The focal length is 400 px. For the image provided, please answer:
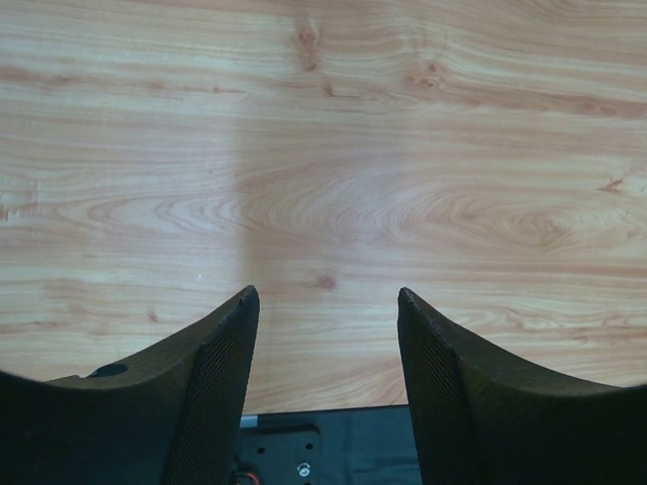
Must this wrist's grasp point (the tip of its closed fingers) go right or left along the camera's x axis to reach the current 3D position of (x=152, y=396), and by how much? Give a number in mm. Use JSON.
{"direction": "left", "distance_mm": 27}

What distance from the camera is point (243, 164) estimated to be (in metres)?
0.275

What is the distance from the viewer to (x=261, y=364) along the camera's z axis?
1.032 ft

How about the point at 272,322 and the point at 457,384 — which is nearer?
the point at 457,384

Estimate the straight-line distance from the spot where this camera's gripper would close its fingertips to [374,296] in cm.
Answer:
17.5

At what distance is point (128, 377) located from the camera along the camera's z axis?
0.069 metres

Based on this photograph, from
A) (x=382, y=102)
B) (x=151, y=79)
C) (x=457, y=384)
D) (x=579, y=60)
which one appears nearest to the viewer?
(x=457, y=384)

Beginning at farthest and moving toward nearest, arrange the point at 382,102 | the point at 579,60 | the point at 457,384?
the point at 579,60
the point at 382,102
the point at 457,384

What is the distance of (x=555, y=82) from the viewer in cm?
30.4

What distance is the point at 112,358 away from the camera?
290 millimetres

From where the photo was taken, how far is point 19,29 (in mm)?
233

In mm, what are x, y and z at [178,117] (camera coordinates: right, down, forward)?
(-101, -85, 260)

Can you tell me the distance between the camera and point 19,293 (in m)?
0.268

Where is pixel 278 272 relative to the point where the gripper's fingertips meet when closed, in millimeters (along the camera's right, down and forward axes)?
(-38, 0, 150)

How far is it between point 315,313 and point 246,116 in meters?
0.156

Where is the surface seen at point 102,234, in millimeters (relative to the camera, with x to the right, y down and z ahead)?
(-156, -7, 269)

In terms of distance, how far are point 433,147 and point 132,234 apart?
0.227 meters

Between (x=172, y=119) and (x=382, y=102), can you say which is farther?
(x=382, y=102)

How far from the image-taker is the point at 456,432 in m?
0.080

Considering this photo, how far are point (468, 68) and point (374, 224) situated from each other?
0.135 m

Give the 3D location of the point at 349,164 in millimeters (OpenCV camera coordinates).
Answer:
(14, -59, 289)

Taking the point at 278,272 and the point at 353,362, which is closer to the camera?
the point at 278,272

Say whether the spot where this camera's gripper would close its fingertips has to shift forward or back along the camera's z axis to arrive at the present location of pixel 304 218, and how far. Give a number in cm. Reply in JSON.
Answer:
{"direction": "forward", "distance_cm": 14.4}

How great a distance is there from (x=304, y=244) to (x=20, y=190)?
0.190m

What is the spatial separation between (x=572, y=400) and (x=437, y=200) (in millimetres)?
278

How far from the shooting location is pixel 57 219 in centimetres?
26.1

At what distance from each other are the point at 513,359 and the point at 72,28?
29.4 cm
